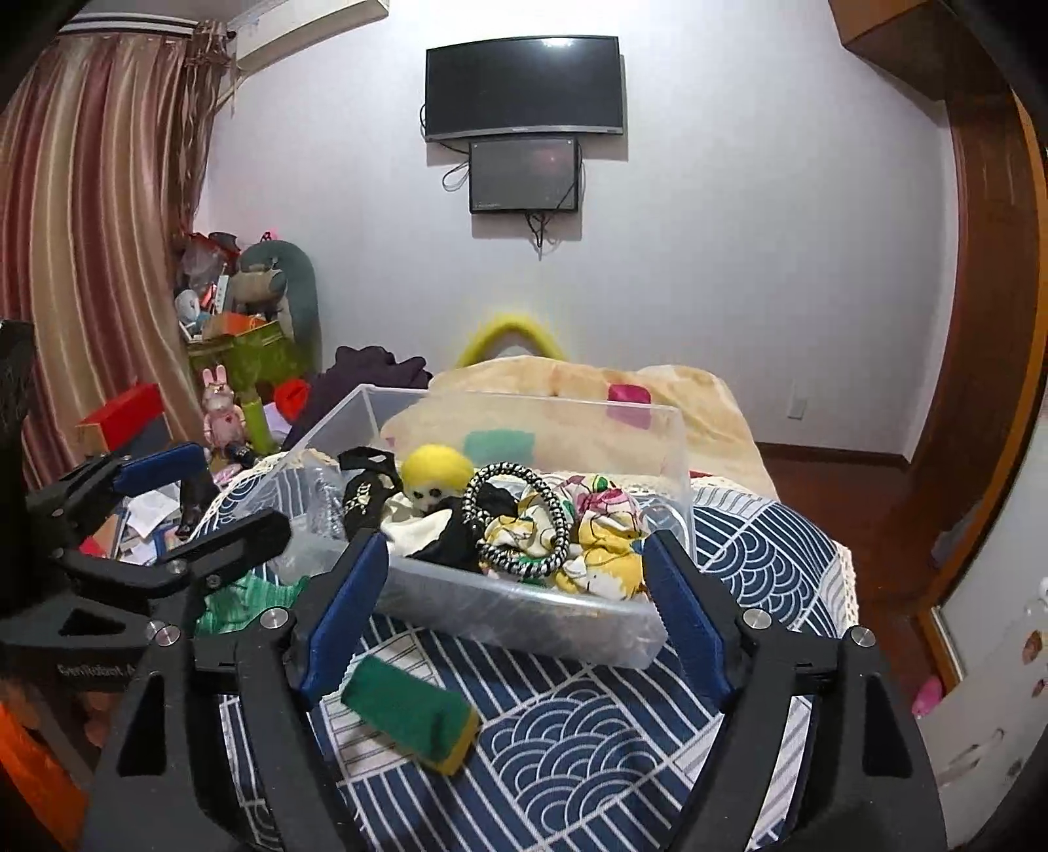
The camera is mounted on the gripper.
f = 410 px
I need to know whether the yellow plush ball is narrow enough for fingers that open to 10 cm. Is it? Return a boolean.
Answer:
true
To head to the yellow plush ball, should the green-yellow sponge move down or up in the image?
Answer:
up
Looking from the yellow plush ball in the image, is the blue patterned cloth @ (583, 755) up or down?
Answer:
down
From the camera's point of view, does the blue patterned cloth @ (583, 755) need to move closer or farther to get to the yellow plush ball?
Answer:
farther
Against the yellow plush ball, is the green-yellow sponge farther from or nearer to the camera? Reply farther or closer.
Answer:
closer
